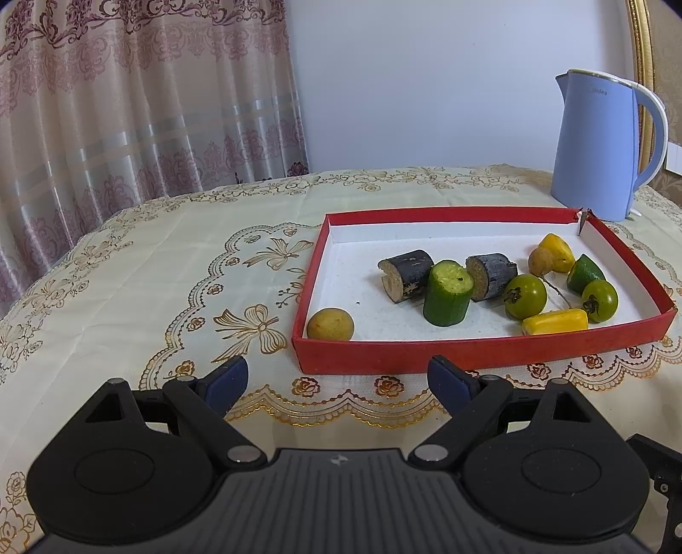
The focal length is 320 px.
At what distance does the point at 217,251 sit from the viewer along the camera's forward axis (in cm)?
37.4

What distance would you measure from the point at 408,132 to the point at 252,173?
62.1 cm

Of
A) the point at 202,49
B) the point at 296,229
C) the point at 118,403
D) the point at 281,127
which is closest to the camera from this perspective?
the point at 118,403

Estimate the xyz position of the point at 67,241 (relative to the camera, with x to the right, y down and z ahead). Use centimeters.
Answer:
(-66.3, -10.2, 56.3)

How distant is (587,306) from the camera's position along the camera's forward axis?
0.660 feet

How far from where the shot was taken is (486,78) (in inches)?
33.90

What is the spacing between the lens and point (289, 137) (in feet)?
4.082

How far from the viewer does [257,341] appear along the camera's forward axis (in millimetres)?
239

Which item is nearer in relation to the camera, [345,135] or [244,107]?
[244,107]

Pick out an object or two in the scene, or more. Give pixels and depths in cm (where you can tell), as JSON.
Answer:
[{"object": "shallow red tray", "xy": [469, 356], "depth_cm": 18.1}, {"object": "small brown round fruit", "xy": [330, 324], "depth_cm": 20.7}, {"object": "table", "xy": [127, 264], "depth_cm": 37.8}, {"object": "cloth-covered bench", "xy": [170, 264], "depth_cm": 36.0}, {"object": "cream embroidered cloth", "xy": [239, 272], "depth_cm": 32.4}, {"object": "blue kettle", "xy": [597, 144]}]

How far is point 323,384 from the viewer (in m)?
0.200

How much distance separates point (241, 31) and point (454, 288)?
120.8cm

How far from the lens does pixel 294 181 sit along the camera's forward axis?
563mm

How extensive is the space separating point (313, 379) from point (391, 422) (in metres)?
0.060

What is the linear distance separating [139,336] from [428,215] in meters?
0.318

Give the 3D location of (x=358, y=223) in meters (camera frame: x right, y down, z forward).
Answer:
(0.021, -0.065, 0.341)

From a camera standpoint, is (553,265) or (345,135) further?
(345,135)

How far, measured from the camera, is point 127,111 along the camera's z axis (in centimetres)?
63.4
